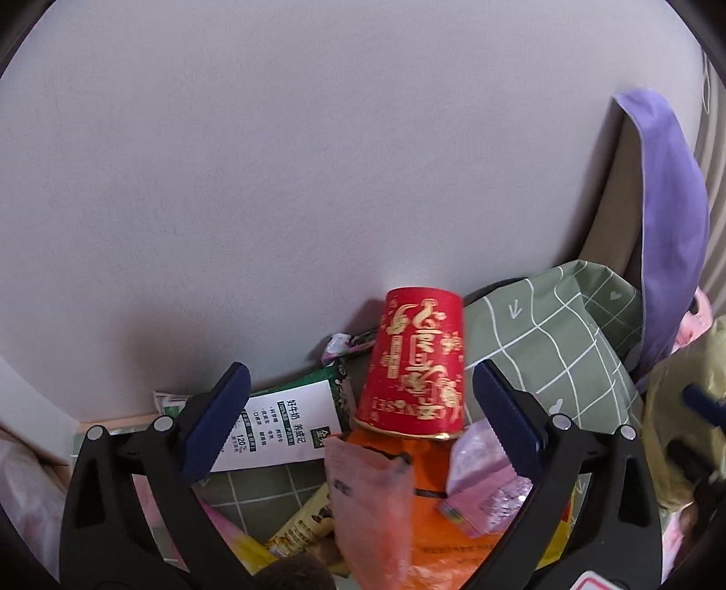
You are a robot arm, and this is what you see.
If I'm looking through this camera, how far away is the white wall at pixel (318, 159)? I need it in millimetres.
103 millimetres
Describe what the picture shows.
A black gripper reaches toward a red cylindrical container with gold writing, surrounded by colourful packets and a green checked cloth in front of a pale grey surface.
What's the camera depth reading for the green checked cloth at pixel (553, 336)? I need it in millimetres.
177 millimetres
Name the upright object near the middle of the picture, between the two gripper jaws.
A red cylindrical container with gold writing
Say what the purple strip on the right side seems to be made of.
Fabric
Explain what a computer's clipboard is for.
It temporarily holds copied or cut data so that it can be pasted somewhere else.
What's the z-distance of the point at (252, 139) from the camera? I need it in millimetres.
87 millimetres
